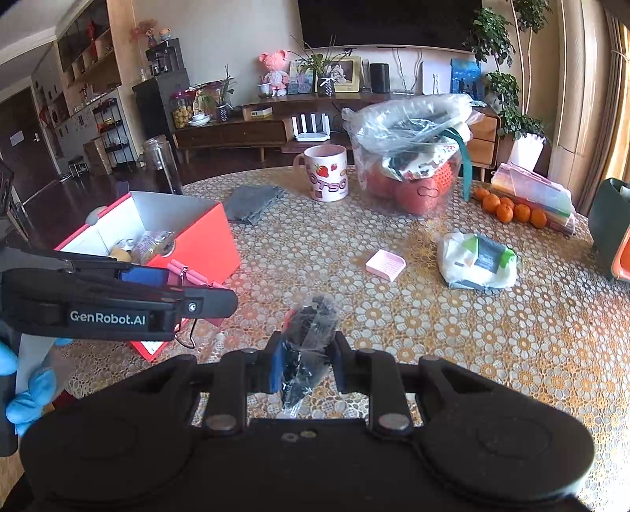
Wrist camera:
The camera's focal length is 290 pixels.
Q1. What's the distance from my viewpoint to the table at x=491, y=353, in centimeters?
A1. 27.1 centimetres

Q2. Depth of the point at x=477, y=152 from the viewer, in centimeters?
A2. 136.1 centimetres

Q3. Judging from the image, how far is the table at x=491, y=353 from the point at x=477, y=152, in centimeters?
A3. 151.9 centimetres

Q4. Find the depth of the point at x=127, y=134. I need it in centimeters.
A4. 239.1 centimetres

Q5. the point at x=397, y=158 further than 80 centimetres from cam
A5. no

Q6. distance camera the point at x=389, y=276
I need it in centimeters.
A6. 37.7 centimetres

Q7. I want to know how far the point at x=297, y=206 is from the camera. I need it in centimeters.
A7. 55.3 centimetres

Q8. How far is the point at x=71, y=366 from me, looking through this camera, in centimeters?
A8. 31.0 centimetres

